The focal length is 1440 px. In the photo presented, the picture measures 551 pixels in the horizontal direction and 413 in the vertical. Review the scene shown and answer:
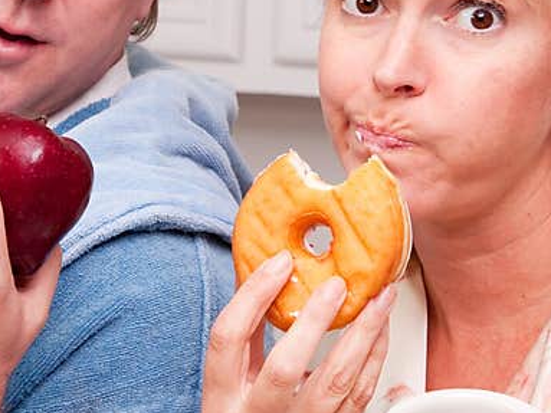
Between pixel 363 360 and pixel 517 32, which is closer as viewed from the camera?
pixel 363 360

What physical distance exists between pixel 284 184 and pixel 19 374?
22cm

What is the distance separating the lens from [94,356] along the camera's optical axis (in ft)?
3.18

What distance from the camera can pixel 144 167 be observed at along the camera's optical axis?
1056 mm

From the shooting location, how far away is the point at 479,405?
691 mm

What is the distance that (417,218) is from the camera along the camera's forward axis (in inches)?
41.0

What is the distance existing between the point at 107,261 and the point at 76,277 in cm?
2

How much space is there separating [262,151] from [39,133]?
7.40 feet

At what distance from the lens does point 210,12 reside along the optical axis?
2594mm

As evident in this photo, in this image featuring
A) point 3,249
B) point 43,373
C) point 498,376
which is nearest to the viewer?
point 3,249

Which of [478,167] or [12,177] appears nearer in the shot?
[12,177]

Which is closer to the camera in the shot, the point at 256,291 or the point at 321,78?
the point at 256,291

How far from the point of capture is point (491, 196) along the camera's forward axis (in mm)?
1067

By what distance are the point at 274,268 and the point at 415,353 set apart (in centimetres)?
34

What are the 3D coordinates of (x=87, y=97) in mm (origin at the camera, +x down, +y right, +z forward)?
(-94, -163, 1242)

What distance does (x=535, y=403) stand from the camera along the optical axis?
107cm

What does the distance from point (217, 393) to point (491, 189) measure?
0.30 m

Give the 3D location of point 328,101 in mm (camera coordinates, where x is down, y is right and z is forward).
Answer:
(-75, 38, 1033)

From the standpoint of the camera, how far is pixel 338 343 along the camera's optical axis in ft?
2.84

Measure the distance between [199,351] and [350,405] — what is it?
0.51ft

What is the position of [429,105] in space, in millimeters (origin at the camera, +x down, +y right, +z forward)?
(-70, 107, 999)

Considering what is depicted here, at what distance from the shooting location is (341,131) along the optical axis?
3.39 ft

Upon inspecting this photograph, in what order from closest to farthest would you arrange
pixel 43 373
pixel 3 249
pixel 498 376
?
pixel 3 249 → pixel 43 373 → pixel 498 376
